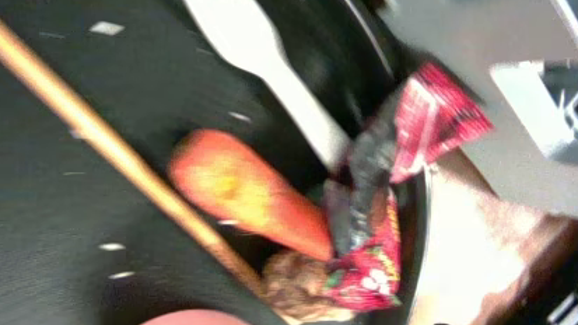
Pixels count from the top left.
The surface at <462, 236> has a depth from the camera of twenty-nine centimetres.
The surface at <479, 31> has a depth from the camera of eighteen centimetres.
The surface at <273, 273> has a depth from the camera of twenty-two centimetres.
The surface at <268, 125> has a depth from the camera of twenty-three centimetres.
